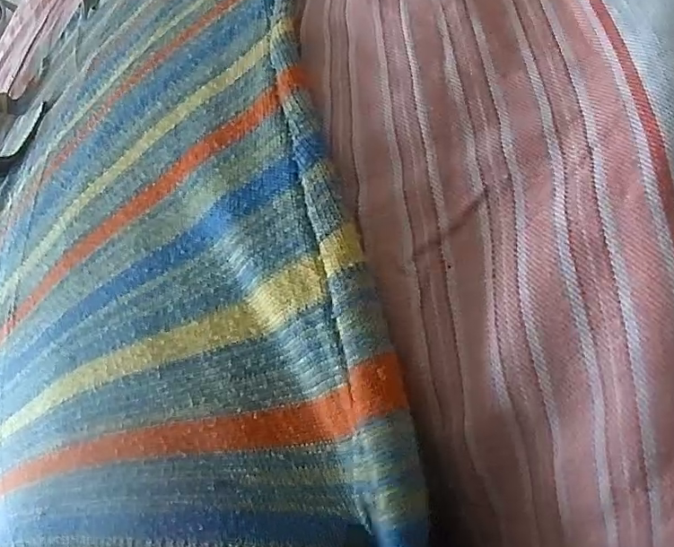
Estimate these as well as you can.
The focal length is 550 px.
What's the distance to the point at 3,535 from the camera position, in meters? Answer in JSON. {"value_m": 0.210}
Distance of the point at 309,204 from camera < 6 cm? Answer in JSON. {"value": false}
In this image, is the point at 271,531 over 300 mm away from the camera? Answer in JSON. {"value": false}
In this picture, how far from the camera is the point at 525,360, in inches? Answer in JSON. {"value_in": 3.4}
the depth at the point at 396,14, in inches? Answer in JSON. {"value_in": 5.4}
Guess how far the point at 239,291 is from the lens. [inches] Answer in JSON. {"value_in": 5.2}
